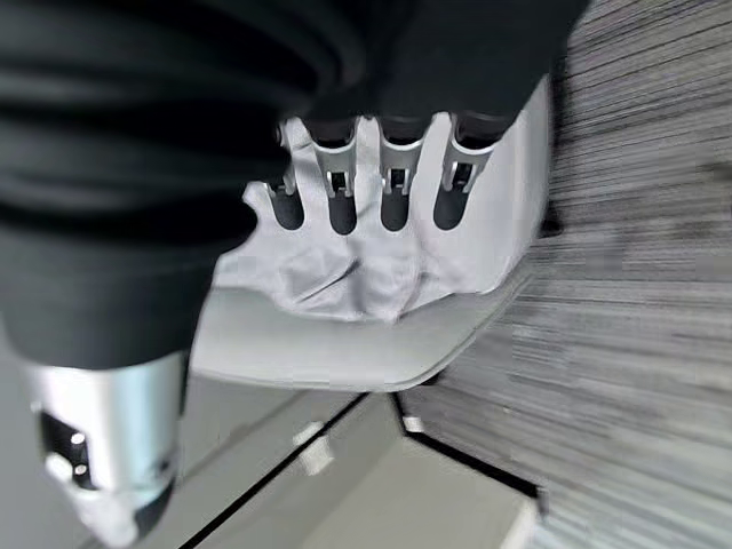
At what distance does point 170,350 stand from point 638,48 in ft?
2.302

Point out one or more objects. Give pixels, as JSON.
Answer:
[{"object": "garment", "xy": [343, 268]}]

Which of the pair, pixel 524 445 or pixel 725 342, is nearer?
pixel 725 342

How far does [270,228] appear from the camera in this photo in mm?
474

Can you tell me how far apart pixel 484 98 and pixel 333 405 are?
3.836ft

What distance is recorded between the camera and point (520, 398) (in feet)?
3.151

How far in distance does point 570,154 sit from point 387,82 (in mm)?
685

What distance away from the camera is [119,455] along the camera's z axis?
6.9 centimetres

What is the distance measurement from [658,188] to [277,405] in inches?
38.30

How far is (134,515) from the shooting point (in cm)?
8.1

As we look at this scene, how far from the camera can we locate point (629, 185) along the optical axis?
58.1 centimetres

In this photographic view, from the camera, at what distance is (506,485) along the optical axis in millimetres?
1058

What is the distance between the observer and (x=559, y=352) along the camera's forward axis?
818 millimetres

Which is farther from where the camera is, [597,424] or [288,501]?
[288,501]

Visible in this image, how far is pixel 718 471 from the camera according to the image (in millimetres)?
708

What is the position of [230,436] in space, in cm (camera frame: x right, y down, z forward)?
(-31.4, 38.3, 96.6)

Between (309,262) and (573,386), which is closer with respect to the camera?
(309,262)

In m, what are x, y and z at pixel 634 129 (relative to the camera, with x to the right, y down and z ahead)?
(0.430, -0.245, 0.542)
